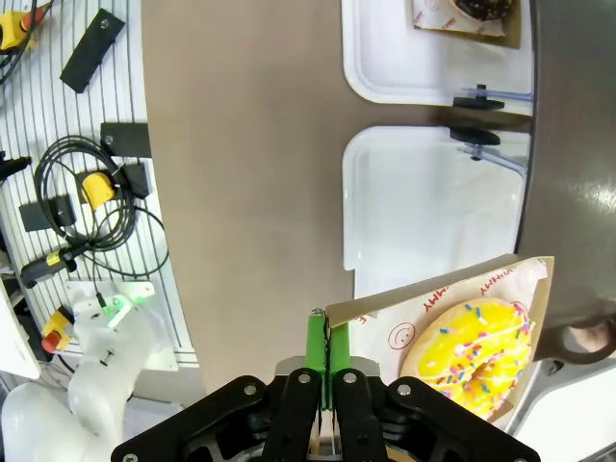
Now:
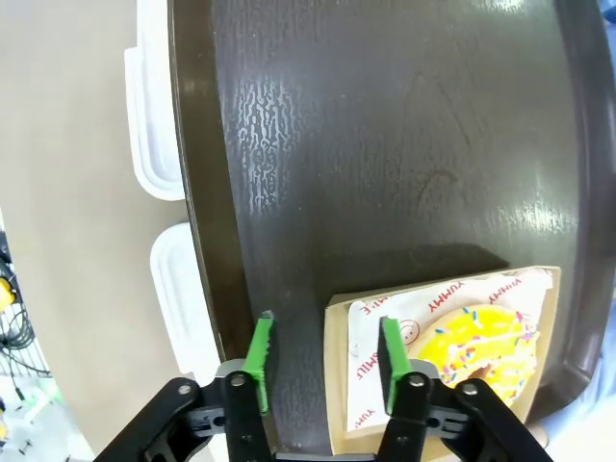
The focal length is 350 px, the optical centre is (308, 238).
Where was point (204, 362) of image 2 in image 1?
[362, 262]
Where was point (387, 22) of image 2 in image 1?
out of view
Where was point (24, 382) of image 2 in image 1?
[104, 287]
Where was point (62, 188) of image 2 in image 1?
[239, 73]
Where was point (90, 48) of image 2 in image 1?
out of view
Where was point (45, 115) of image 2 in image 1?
out of view
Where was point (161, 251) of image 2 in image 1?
[357, 149]
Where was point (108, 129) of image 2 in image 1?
[306, 24]
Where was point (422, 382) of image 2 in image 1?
on the gripper
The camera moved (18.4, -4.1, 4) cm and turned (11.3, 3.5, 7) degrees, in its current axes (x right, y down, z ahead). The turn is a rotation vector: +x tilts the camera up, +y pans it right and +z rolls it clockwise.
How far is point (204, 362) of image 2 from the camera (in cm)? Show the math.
In image 1: (362, 262)
Lens distortion: too large to triangulate
Estimated depth: about 41.1 cm
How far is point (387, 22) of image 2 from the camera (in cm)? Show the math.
In image 1: out of view, so can't triangulate
Estimated depth: about 16.8 cm
